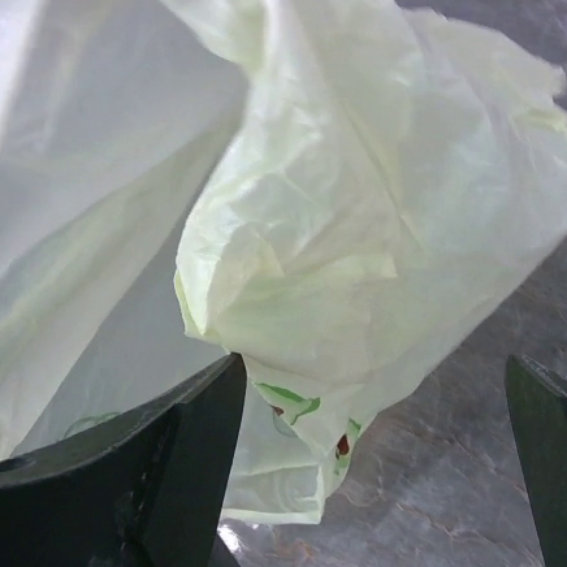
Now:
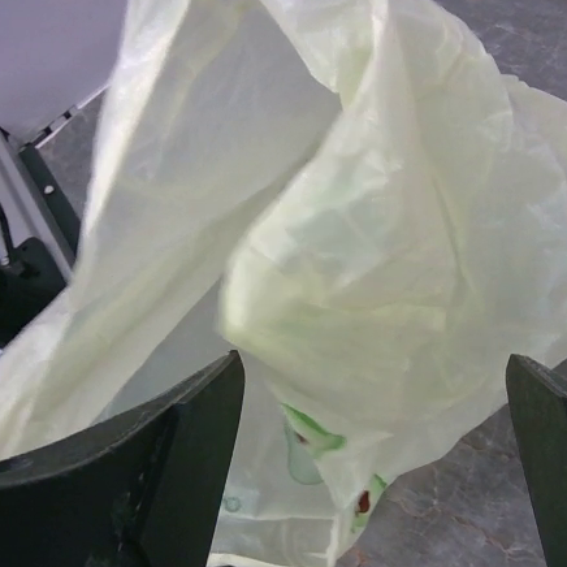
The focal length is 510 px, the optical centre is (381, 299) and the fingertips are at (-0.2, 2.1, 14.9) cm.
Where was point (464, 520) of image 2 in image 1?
[409, 507]
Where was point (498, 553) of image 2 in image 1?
[443, 536]
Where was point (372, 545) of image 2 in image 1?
[319, 539]
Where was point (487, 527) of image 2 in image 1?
[431, 511]
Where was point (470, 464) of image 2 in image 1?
[412, 452]
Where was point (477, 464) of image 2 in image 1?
[420, 451]
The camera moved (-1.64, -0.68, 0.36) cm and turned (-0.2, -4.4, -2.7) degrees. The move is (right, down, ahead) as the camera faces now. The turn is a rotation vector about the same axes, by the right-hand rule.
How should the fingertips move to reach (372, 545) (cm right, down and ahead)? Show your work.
In image 1: (319, 539)
Lens distortion: small
With the camera's turn undone = (319, 539) rotated by (0.2, 4.4, 2.7) degrees = (347, 533)
Parallax in x = 347 - 372 = -25 px
Pixels from centre = 347 - 381 = -34 px
Depth = (focal length * move right - pixels from centre * move ahead) / parallax = (510 * (-1.64) - (-34) * 0.36) / (-25) = (-836.4 - (-12.24)) / (-25) = -824.16 / (-25) = 33.0 cm
Right of the camera ~ -0.6 cm
Down from the camera ~ 16.1 cm
From the fingertips = (right, down, depth) - fingertips = (-0.6, 16.1, 33.0) - (-0.2, 2.1, 14.9) = (-0.4, 14.0, 18.1) cm
Is that point where the fingertips would close? no
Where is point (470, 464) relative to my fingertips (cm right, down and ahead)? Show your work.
In image 1: (412, 452)
Lens distortion: small
With the camera's turn undone = (412, 452) rotated by (0.2, 4.4, 2.7) degrees = (444, 453)
Parallax in x = 444 - 470 = -26 px
Pixels from centre = 444 - 381 = 63 px
Depth = (focal length * move right - pixels from centre * move ahead) / parallax = (510 * (-1.64) - 63 * 0.36) / (-26) = (-836.4 - 22.68) / (-26) = -859.08 / (-26) = 33.0 cm
Right of the camera = (x - centre x) * depth / focal length = (470 - 381) * 33.0 / 510 = 5.8 cm
Down from the camera = (y - centre y) * depth / focal length = (464 - 299) * 33.0 / 510 = 10.7 cm
From the fingertips = (right, down, depth) - fingertips = (5.8, 10.7, 33.0) - (-0.2, 2.1, 14.9) = (6.0, 8.6, 18.1) cm
Is that point where the fingertips would close? no
